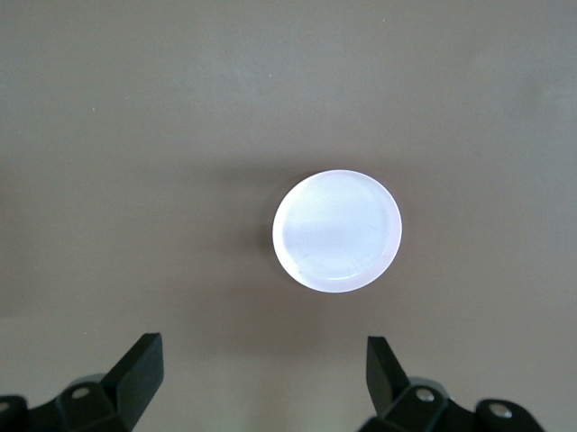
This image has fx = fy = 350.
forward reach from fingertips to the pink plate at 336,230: 351mm
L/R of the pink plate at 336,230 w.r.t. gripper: Right
